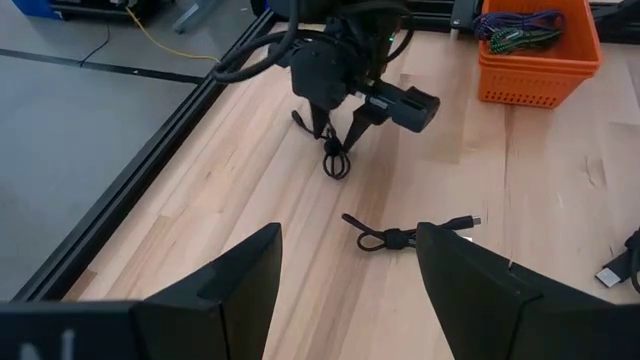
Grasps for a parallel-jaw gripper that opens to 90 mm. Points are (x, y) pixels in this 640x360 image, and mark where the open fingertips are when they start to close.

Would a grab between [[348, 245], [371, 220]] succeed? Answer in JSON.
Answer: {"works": true}

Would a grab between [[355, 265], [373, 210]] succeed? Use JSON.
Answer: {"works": true}

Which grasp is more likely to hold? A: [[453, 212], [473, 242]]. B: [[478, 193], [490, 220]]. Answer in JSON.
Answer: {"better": "A", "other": "misses"}

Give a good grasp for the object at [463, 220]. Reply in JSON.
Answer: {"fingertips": [[459, 213], [468, 242]]}

